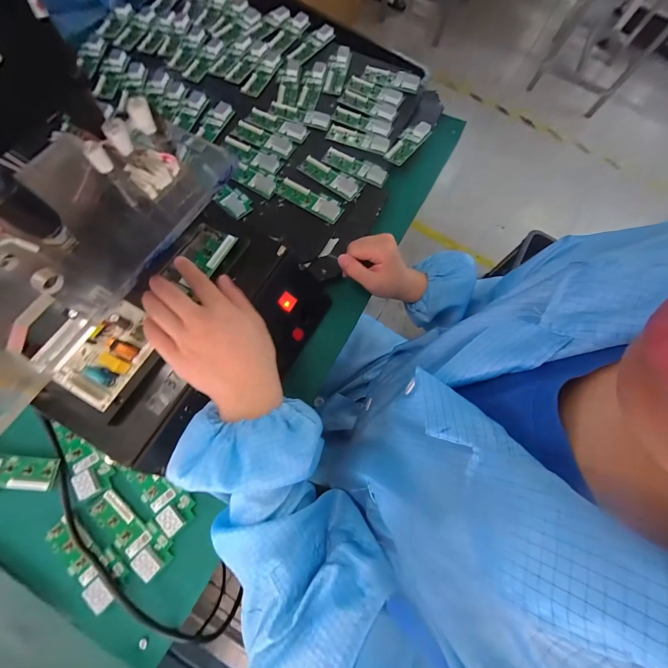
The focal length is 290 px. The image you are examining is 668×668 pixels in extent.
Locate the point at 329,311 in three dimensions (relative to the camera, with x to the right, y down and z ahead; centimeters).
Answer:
(-0.6, -3.0, 39.4)

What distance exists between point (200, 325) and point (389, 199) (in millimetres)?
330

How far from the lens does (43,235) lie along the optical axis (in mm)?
195

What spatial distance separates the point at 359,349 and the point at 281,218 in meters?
0.280

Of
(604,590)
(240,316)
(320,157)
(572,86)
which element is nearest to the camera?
(604,590)

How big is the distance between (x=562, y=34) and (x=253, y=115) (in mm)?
2208

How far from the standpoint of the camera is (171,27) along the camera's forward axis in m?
0.520

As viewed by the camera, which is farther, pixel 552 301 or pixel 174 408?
pixel 174 408

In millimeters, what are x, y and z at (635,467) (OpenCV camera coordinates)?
(146, 65, 142)

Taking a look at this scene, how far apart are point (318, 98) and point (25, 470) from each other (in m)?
0.643

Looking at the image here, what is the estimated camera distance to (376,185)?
44.0cm

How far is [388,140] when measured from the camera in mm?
453

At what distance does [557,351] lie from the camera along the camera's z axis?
184mm

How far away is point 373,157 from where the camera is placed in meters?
0.454

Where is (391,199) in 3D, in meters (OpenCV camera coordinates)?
(0.085, -0.200, 0.436)

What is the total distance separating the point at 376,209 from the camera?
0.427m

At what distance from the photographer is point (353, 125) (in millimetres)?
474

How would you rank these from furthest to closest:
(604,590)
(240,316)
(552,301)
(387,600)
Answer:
(240,316) > (552,301) > (387,600) > (604,590)

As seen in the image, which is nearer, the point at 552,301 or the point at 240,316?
the point at 552,301

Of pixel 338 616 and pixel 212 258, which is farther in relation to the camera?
pixel 212 258

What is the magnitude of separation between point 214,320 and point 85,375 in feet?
0.413

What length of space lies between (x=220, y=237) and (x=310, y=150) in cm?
24.8

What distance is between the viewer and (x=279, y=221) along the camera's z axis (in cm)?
41.9
